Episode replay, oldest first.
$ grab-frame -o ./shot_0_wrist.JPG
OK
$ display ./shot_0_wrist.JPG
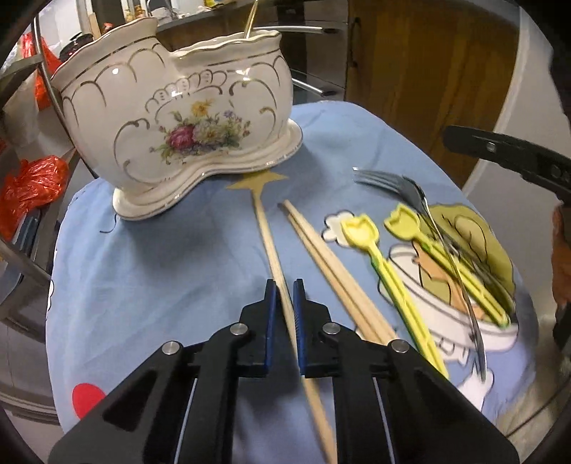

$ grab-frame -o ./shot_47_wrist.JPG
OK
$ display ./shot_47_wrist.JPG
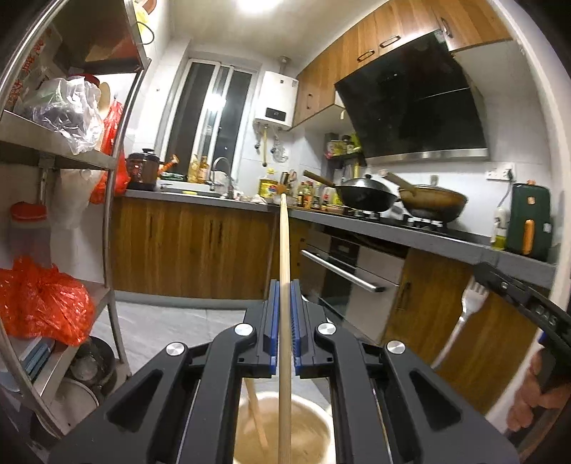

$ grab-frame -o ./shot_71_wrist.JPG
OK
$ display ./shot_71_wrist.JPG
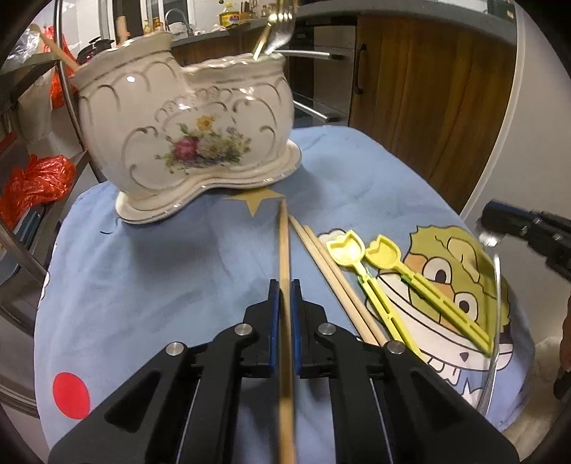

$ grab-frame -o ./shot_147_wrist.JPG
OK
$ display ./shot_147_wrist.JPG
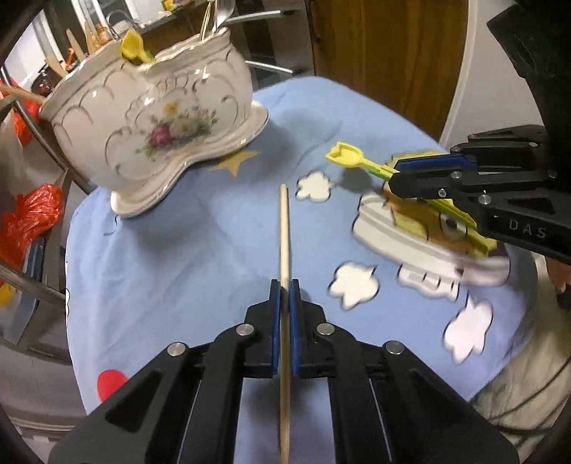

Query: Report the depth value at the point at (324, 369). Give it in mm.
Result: 64
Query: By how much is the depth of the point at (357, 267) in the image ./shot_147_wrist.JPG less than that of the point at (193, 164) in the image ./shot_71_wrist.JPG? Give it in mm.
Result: 22
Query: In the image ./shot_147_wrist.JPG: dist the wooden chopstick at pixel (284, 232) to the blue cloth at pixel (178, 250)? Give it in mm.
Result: 82
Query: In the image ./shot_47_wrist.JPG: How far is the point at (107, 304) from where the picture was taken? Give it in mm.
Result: 569
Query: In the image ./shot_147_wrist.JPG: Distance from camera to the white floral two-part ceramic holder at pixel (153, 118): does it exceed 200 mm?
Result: no
